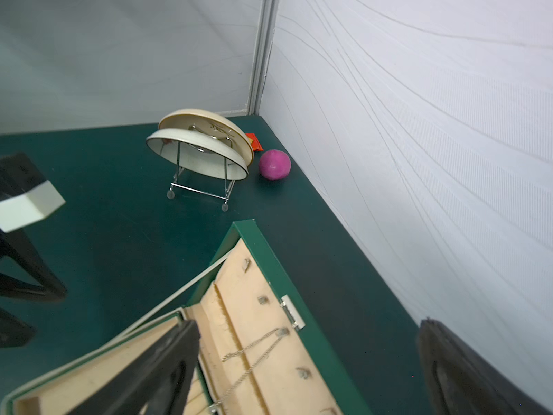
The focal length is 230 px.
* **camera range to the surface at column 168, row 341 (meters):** 0.090
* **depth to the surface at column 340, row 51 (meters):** 0.497
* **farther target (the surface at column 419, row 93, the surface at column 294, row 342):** surface at column 419, row 93
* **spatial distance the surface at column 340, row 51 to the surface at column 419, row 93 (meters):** 0.208
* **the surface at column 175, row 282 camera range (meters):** 0.438
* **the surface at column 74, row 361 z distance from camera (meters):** 0.352
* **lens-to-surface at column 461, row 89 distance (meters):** 0.331
